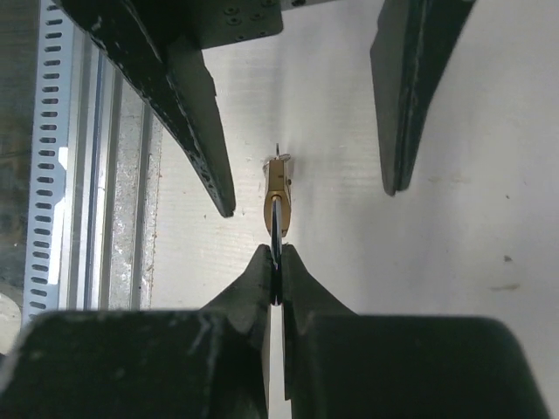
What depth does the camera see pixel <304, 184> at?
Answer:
About 0.222 meters.
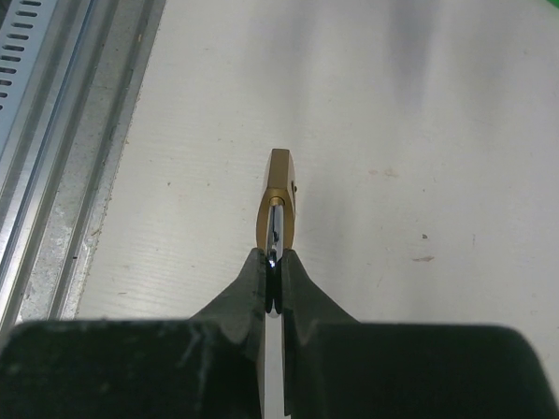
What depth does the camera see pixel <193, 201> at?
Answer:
About 0.266 meters.
